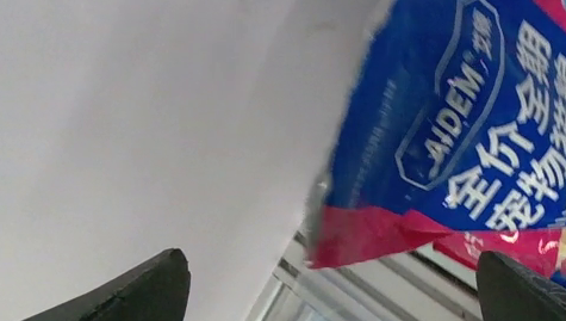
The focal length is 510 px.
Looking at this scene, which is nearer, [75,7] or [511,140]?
[511,140]

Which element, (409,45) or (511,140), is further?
(511,140)

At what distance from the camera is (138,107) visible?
31.7cm

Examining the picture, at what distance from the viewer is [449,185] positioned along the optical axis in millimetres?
187

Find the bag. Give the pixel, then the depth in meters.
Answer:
(529, 112), 0.182 meters

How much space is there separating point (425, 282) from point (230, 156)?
0.190 m

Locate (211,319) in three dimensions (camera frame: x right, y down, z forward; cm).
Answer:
(-6.4, 14.5, 46.6)

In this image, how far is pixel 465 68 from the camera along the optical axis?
173 millimetres

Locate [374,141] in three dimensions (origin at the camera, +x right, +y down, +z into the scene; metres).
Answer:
(0.027, -0.005, 0.151)

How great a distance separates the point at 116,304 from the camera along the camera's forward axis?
102 mm

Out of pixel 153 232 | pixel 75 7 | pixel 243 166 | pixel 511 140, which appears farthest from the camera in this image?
pixel 243 166

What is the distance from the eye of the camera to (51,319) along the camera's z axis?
95mm

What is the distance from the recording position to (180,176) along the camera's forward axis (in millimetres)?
364

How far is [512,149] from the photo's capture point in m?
0.186

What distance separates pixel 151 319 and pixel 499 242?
0.651 ft

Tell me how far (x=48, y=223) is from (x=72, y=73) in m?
0.091

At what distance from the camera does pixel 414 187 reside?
0.182m

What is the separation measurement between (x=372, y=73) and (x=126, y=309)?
3.48 inches
